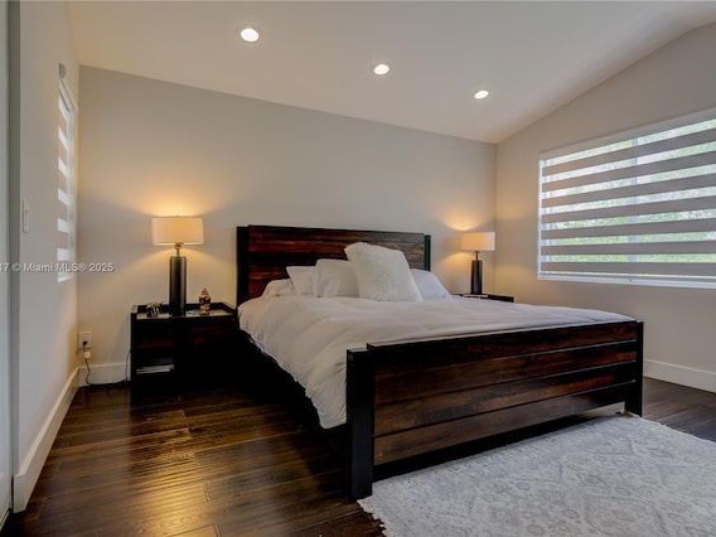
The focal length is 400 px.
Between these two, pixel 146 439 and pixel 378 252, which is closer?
pixel 146 439

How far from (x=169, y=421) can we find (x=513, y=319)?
85.4 inches

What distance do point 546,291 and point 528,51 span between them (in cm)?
248

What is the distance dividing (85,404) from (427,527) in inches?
96.9

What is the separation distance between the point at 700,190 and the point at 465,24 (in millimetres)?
2325

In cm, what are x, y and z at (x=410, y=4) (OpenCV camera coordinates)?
(36, -180, 275)

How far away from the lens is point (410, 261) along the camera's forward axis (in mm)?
4359

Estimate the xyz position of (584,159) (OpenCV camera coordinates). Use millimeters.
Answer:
(2332, -1125, 4163)

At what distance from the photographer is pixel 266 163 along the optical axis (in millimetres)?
3772

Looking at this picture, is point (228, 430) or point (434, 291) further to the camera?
point (434, 291)

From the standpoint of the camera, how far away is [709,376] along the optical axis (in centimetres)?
322

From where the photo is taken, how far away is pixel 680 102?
11.1ft

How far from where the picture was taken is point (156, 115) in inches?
132

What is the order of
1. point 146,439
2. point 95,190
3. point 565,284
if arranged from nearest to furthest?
point 146,439 → point 95,190 → point 565,284

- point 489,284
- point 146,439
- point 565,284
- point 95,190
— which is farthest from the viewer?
point 489,284

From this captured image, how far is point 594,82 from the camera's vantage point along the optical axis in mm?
3926

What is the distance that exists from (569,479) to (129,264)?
3350 millimetres

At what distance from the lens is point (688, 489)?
179 cm

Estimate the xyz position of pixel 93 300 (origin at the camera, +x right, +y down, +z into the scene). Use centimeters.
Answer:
(-210, 25, 319)

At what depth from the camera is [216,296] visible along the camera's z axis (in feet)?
11.8

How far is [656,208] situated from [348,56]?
2.96 meters

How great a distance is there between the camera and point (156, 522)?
1.51 meters

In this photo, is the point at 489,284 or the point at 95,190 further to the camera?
the point at 489,284
